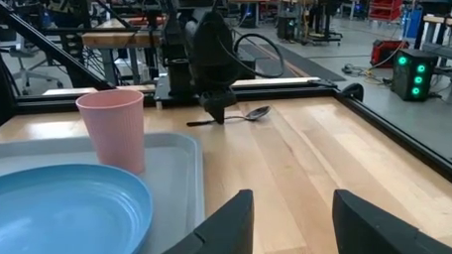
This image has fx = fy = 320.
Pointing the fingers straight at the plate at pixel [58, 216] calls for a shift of 24 cm left and 14 cm down.
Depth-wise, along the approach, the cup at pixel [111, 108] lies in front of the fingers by 28 cm.
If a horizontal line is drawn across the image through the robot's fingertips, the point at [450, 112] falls above it.
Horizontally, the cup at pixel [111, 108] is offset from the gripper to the left.
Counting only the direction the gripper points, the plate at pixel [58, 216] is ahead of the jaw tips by 21 cm.
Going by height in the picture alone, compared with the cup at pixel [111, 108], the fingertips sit lower.
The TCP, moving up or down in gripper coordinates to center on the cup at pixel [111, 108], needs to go 3 cm down.
